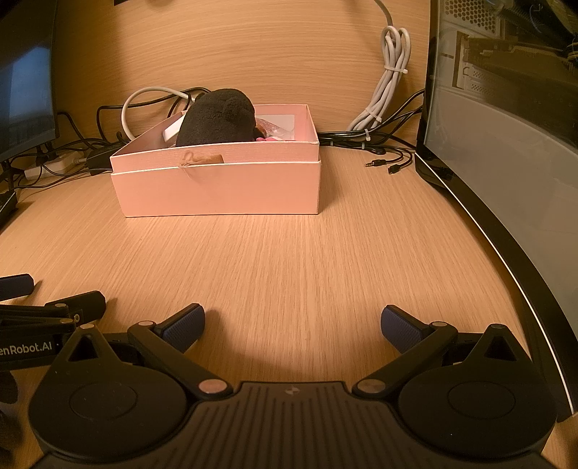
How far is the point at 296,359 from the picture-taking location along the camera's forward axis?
0.138 metres

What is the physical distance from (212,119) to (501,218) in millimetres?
258

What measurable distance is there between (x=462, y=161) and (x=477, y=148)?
2.9 cm

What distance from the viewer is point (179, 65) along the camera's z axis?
342mm

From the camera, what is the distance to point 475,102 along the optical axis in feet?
0.603

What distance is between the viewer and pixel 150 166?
0.214 m

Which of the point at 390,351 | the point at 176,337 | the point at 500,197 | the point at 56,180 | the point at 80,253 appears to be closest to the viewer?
the point at 176,337

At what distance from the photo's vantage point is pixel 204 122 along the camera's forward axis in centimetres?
21.0

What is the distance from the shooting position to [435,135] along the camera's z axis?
10.65 inches

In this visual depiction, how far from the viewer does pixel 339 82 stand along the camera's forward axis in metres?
0.345

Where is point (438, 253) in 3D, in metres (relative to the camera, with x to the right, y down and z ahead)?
(0.133, 0.006, 0.200)

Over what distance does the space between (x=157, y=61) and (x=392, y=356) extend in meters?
0.498

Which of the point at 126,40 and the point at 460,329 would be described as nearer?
the point at 460,329

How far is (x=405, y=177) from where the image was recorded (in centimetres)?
31.2

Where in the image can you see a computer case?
(506, 144)

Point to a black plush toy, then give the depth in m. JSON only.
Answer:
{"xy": [220, 117], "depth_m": 0.210}

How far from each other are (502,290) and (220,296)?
8.70 inches

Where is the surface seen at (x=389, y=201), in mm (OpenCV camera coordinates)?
(114, -47, 264)

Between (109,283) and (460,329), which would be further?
(109,283)
